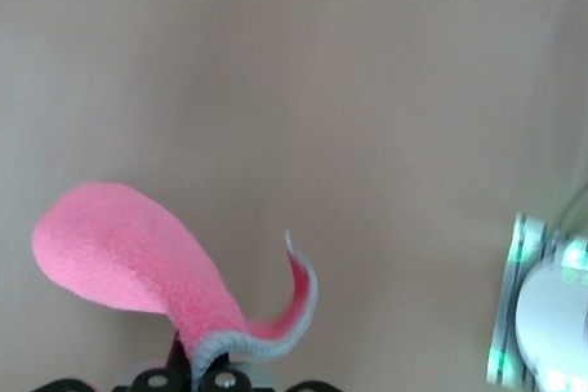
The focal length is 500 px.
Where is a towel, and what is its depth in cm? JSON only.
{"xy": [166, 270], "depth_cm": 16.6}
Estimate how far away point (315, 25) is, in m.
0.564
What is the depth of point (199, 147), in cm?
50.8
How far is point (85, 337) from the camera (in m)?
0.456
